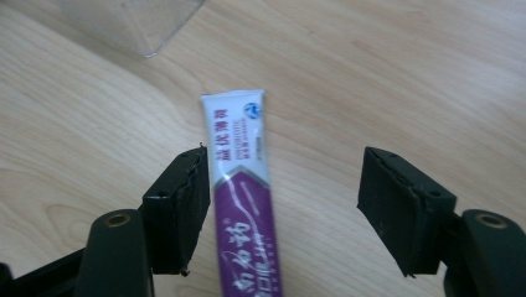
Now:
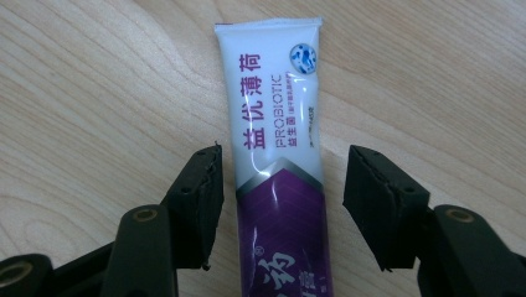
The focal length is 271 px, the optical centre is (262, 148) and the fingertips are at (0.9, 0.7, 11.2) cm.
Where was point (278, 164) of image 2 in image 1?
[237, 168]
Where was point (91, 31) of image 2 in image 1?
[124, 102]
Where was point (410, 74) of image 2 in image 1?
[322, 118]
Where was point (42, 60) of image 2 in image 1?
[93, 119]
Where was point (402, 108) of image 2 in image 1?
[319, 138]
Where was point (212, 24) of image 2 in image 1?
[199, 95]
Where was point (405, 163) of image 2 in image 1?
[325, 172]
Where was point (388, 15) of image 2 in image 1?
[306, 86]
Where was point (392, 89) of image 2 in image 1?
[312, 127]
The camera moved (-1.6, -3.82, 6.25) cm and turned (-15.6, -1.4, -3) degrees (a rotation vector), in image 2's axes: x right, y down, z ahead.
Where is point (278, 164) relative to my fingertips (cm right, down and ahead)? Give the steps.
Match in image 1: (237, 168)
Lens distortion: small
With the camera's turn undone = (237, 168) rotated by (15.6, 1.4, 3) degrees = (244, 92)
Disparity in y = 92 − 164 = -72 px
Pixels from centre = 92 − 148 = -56 px
Depth = (focal length × move down − pixels from centre × move ahead) ÷ disparity = (271 × (-3.82) − (-56) × 6.25) ÷ (-72) = (-1035.22 − (-350)) ÷ (-72) = -685.22 ÷ (-72) = 9.5 cm
Right of the camera = (x − centre x) × depth ÷ focal length = (278 − 262) × 9.5 ÷ 271 = 0.6 cm
Down from the camera = (y − centre y) × depth ÷ focal length = (164 − 148) × 9.5 ÷ 271 = 0.6 cm
Offset = (right, down, depth) − fingertips = (0.6, 0.6, 9.5) − (0.9, 0.7, 11.2) = (-0.3, -0.1, -1.7) cm
If I closed now, would that point be between the fingertips? yes
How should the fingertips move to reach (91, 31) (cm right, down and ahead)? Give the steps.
Match in image 1: (124, 102)
Lens distortion: small
With the camera's turn undone = (124, 102) rotated by (15.6, 1.4, 3) degrees = (125, 14)
Disparity in x = 125 − 91 = 34 px
Pixels from centre = 125 − 262 = -137 px
Depth = (focal length × move right − pixels from centre × move ahead) ÷ disparity = (271 × (-1.6) − (-137) × 6.25) ÷ 34 = (-433.6 − (-856.25)) ÷ 34 = 422.65 ÷ 34 = 12.4 cm
Right of the camera = (x − centre x) × depth ÷ focal length = (91 − 262) × 12.4 ÷ 271 = -7.8 cm
Down from the camera = (y − centre y) × depth ÷ focal length = (31 − 148) × 12.4 ÷ 271 = -5.4 cm
Offset = (right, down, depth) − fingertips = (-7.8, -5.4, 12.4) − (0.9, 0.7, 11.2) = (-8.7, -6.1, 1.2) cm
If I closed now, would that point be between the fingertips? no
